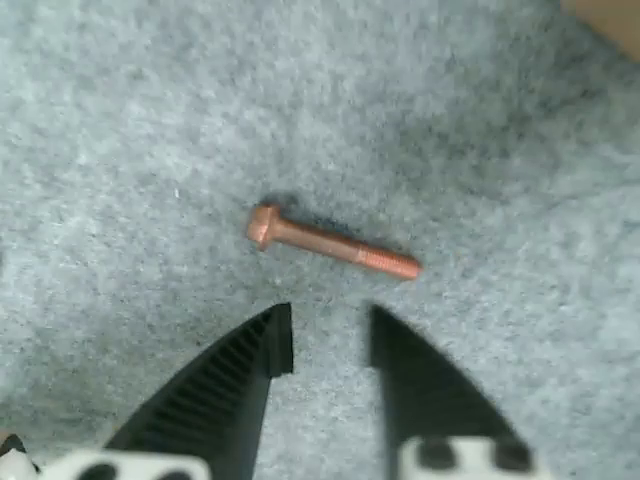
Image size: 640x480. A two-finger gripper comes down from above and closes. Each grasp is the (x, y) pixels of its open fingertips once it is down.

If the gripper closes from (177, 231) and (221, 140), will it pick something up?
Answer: No

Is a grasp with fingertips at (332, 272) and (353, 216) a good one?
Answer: Yes

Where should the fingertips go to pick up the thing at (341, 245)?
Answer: [[299, 280], [338, 192]]

